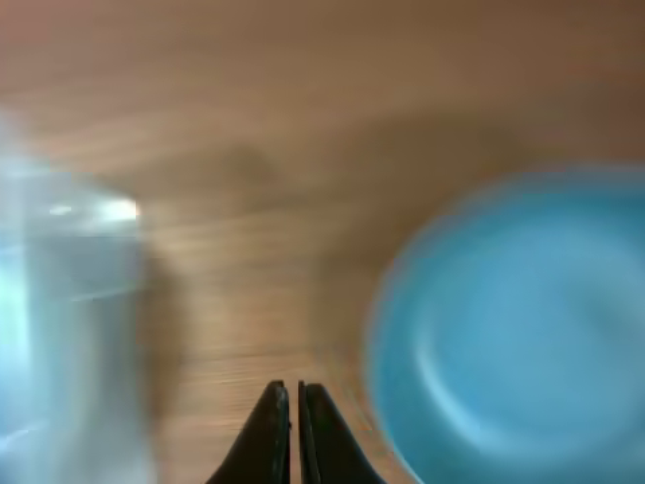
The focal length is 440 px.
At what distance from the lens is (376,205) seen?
0.298 meters

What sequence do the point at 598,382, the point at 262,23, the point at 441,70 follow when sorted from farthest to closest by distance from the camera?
the point at 262,23 > the point at 441,70 > the point at 598,382

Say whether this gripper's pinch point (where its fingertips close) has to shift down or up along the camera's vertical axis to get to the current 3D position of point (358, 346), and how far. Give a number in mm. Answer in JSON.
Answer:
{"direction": "down", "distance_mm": 35}

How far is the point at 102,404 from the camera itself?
31.3 cm

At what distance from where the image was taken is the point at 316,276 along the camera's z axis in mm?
301

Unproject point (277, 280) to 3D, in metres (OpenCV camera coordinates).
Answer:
(-0.032, 0.027, 0.304)

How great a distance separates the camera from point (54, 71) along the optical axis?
0.342m

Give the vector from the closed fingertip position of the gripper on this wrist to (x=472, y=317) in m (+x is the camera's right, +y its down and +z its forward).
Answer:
(0.097, 0.012, 0.178)

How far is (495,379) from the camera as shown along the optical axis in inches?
10.58

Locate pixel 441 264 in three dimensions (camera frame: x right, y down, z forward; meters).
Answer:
(0.075, 0.014, 0.281)

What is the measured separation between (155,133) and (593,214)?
0.305m

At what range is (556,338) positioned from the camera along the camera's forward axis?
0.876 ft

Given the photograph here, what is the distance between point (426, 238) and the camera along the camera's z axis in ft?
0.958

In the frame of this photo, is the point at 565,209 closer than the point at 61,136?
Yes

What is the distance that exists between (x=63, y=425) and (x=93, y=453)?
31mm

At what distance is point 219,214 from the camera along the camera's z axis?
31.4 centimetres

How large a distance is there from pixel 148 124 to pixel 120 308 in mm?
141

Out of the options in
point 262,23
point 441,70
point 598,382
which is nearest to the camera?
point 598,382

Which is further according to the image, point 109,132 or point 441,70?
point 109,132

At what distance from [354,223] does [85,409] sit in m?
0.241

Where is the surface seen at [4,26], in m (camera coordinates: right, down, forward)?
(-0.268, -0.182, 0.352)

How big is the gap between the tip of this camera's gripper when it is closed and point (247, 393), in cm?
22.4

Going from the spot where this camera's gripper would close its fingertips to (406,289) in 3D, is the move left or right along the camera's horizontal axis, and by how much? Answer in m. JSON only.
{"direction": "right", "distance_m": 0.059}

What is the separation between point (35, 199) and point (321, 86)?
0.241 meters

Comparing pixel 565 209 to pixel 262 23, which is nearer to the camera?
pixel 565 209

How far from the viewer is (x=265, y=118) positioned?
0.314m

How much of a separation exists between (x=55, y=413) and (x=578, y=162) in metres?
0.408
